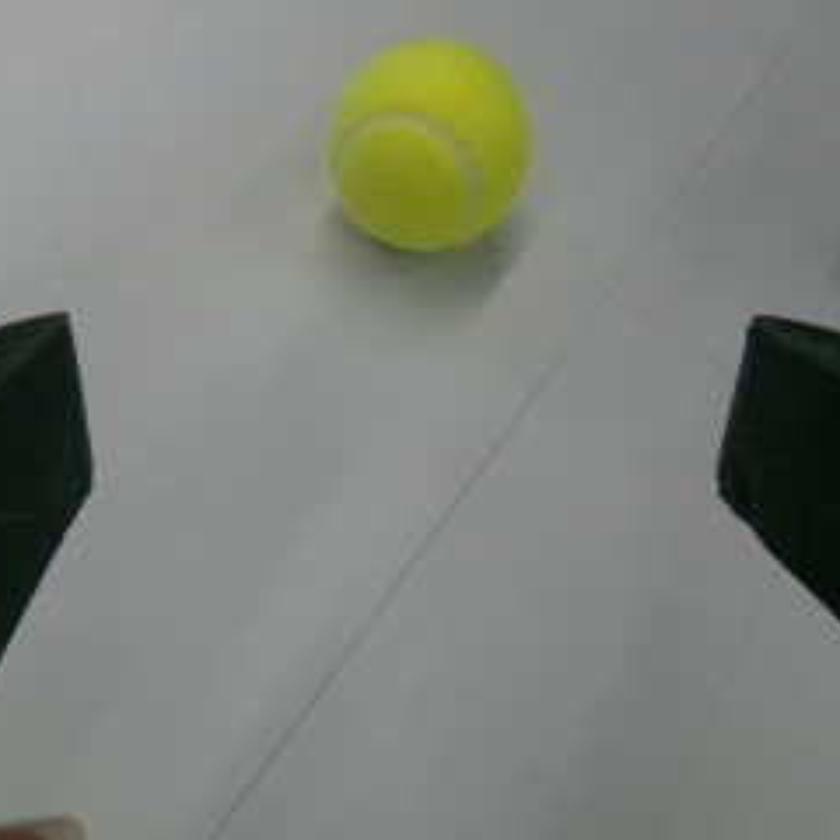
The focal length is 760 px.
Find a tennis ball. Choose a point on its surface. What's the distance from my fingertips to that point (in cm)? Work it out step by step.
Where the fingertips would meet: pixel (390, 387), depth ≈ 10.8 cm
Tennis ball: pixel (428, 145), depth ≈ 22.4 cm
Forward = object depth - fingertip depth = 22.4 - 10.8 = 11.6 cm
Right of the fingertips ≈ 1.6 cm
Down from the fingertips ≈ -7.7 cm
Total distance = sqrt(forward^2 + right^2 + down^2) = sqrt(11.6^2 + 1.6^2 + (-7.7)^2) = 14.0 cm
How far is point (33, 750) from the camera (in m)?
0.194
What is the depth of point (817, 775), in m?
0.208
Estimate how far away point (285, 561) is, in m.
0.222
